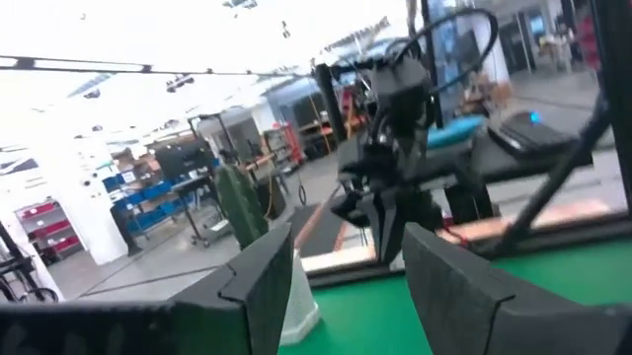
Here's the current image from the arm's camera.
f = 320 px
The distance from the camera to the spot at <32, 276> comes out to 300 centimeters.
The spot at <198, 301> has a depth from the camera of 6 centimeters.
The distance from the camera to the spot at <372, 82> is 37 centimeters.
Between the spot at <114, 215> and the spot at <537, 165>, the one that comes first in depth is the spot at <537, 165>.
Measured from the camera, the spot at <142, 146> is 558 centimeters away.
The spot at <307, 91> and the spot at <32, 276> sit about 481 centimeters from each other.
